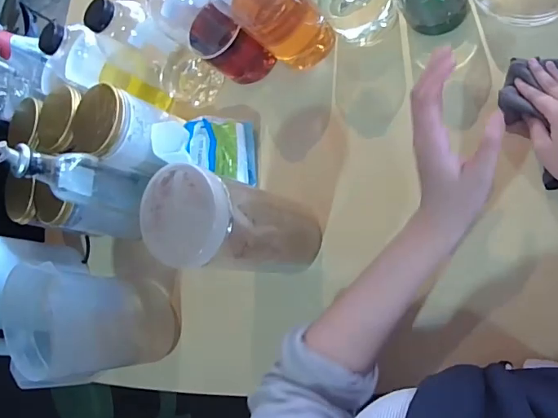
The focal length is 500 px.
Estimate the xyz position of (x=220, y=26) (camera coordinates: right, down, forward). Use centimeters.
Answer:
(-8.5, -23.1, 62.5)

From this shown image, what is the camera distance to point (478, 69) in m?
0.52

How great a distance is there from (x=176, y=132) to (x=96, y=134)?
10.5 cm

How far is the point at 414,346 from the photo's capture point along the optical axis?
53.0cm

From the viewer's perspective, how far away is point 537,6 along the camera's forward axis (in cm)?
47.8

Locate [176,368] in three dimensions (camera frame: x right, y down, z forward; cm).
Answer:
(-15.6, 22.2, 67.7)

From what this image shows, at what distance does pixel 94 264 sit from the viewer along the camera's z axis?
78.8 centimetres

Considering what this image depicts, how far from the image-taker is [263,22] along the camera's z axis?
0.57m

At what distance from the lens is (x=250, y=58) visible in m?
0.64

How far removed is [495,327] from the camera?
478 mm

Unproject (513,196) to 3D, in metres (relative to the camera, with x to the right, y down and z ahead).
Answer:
(0.246, -0.010, 0.488)

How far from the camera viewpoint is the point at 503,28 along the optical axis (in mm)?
506

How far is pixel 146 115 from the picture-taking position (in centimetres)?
60.6
